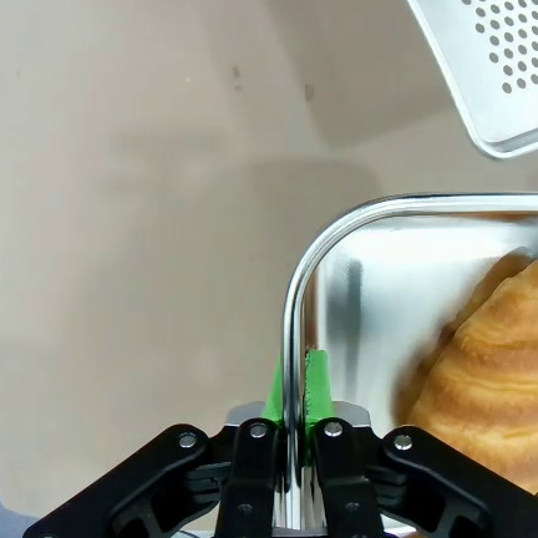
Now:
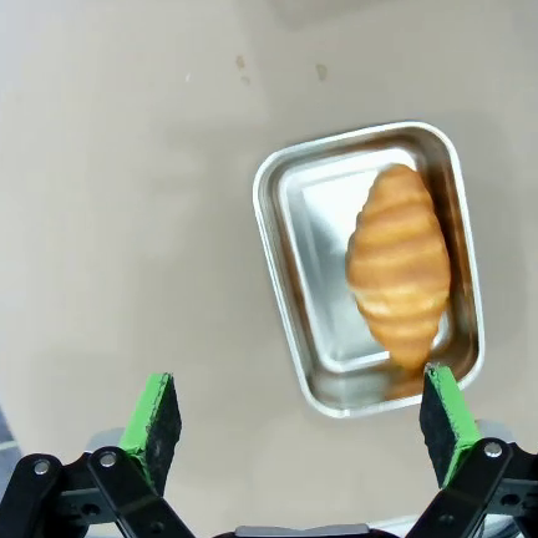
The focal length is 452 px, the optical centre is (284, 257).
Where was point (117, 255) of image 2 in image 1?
[90, 238]
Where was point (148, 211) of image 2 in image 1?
[127, 199]
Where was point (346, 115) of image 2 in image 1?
[325, 136]
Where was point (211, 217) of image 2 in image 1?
[186, 213]
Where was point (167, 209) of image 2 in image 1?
[145, 200]
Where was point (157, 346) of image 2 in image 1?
[116, 331]
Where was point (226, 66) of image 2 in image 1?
[221, 75]
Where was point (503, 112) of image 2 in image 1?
[467, 153]
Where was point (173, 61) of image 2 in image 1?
[173, 62]
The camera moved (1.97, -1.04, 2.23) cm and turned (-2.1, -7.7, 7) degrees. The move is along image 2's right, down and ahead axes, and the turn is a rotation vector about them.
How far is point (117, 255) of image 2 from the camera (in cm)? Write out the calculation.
In image 1: (90, 238)
Lens distortion: too large to triangulate
Estimated depth ~ 34.1 cm
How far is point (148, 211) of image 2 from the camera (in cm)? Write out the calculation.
In image 1: (127, 199)
Lens distortion: too large to triangulate
Estimated depth ~ 33.1 cm
